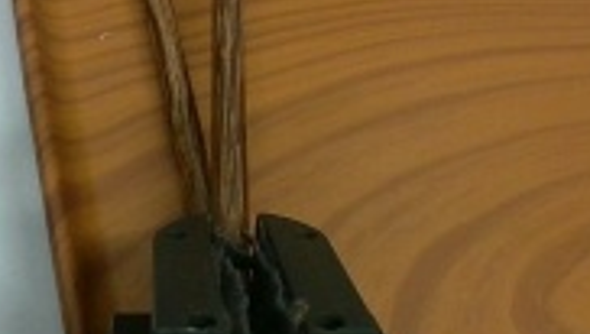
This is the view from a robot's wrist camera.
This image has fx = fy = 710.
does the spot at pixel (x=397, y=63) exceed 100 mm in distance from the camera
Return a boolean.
true
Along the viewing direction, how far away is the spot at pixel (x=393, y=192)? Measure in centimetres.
Somewhere near 13.9 cm.
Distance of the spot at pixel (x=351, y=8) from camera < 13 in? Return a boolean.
true
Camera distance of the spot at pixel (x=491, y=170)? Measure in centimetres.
About 14.8 cm.
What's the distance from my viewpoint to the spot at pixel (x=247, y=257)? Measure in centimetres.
Roughly 9.6 cm.
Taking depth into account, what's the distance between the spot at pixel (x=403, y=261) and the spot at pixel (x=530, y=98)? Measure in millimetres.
Around 49 mm, point to point.
